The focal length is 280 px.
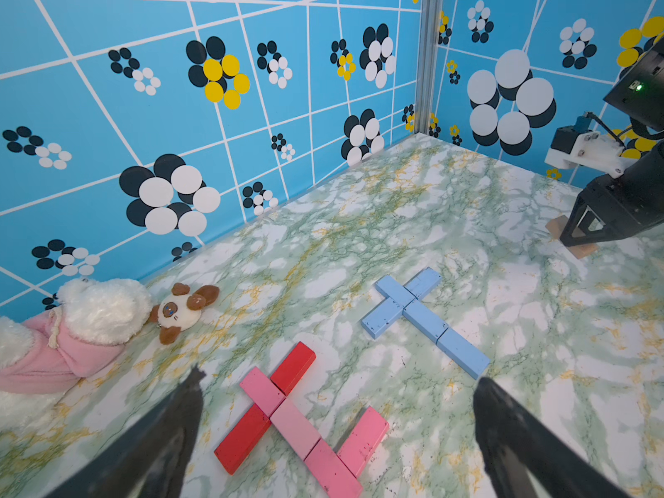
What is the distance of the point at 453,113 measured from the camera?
2.714ft

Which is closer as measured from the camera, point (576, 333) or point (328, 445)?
point (328, 445)

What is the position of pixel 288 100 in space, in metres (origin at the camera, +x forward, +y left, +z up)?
(0.608, 0.096, 0.312)

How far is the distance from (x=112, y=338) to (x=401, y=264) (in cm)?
45.4

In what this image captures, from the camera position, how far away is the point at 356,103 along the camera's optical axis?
0.731 meters

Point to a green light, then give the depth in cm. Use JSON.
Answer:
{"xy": [639, 87], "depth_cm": 24.8}

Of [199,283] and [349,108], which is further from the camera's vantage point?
[349,108]

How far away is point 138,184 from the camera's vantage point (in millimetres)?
505

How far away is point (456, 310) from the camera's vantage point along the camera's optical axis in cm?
43.7

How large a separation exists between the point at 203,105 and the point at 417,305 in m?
0.504

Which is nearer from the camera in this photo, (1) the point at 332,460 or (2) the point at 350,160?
(1) the point at 332,460

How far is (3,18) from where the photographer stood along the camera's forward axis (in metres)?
0.326

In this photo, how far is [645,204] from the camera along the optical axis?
293mm

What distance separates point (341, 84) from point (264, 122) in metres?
0.222

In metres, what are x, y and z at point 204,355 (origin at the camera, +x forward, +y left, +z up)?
(0.433, 0.194, -0.150)

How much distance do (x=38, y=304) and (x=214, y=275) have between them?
0.973 ft

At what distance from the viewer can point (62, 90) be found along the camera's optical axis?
387 millimetres

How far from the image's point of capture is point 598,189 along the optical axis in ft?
1.021
